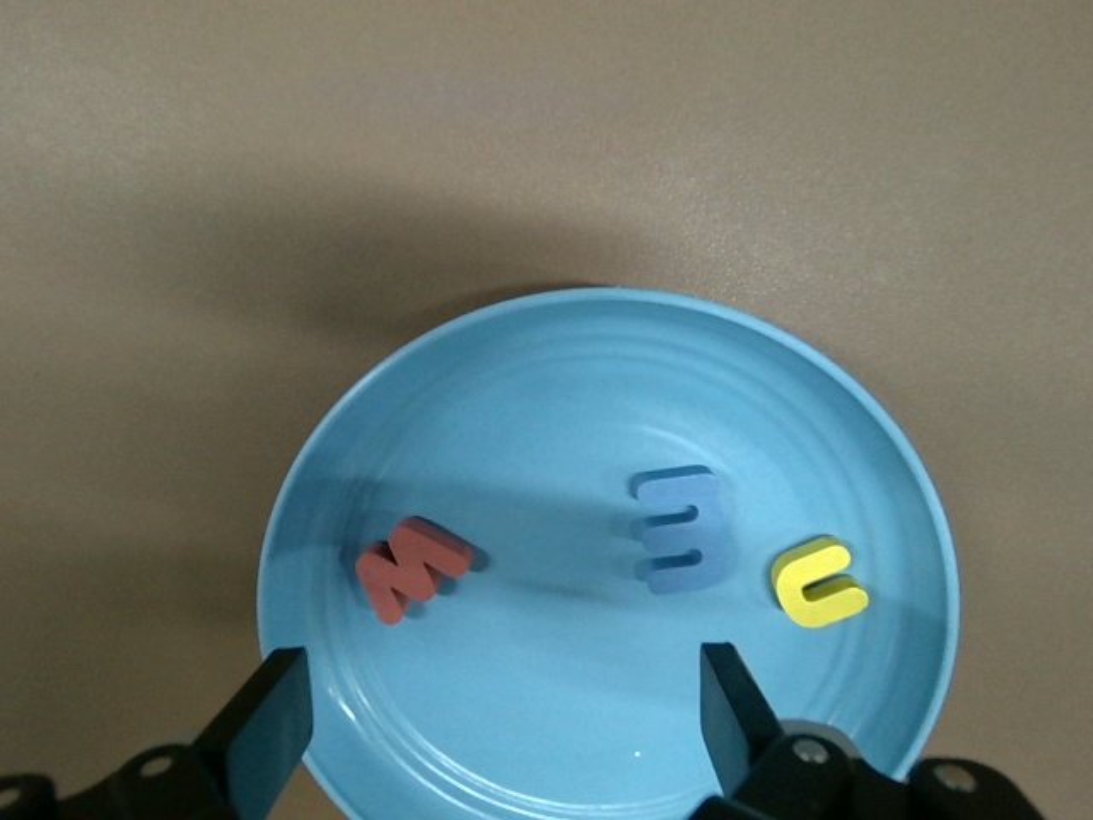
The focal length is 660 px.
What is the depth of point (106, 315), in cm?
19.7
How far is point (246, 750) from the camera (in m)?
0.12
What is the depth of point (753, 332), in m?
0.17
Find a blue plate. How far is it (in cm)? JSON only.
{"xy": [342, 496], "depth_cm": 19.3}
